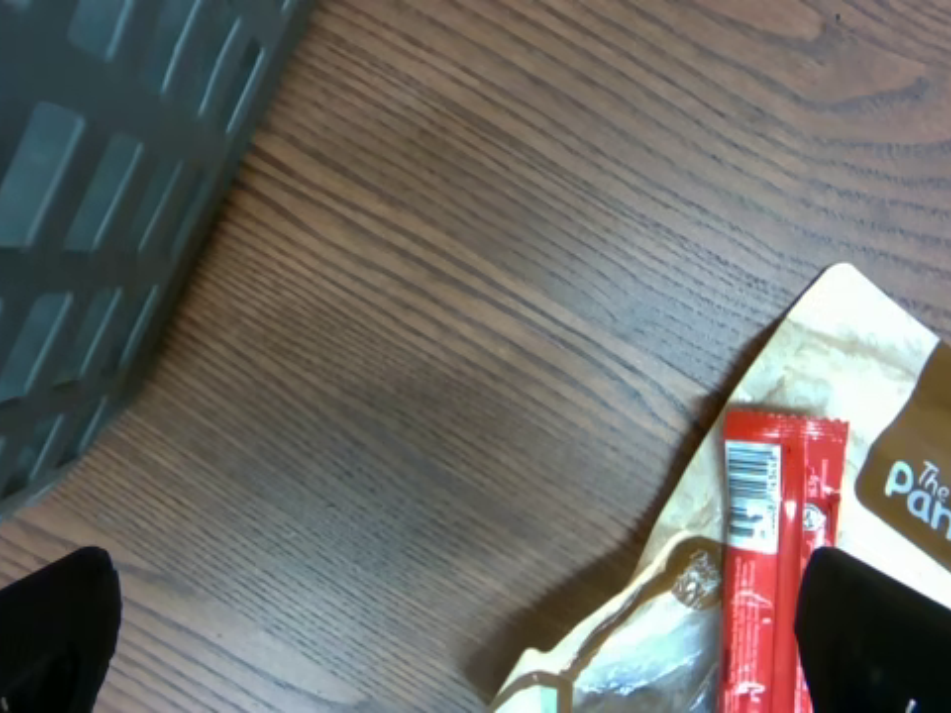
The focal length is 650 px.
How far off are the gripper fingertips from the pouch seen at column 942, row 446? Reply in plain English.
Close to 189 millimeters.
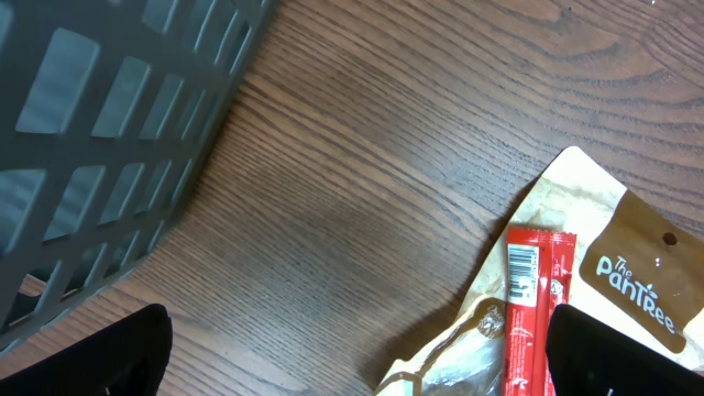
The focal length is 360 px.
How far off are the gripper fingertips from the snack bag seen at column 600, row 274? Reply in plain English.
Close to 169 millimeters.
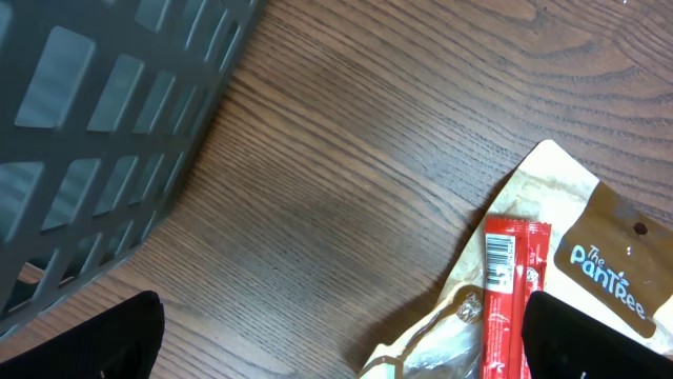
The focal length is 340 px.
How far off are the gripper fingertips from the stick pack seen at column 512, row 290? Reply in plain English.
Close to 142 millimeters.
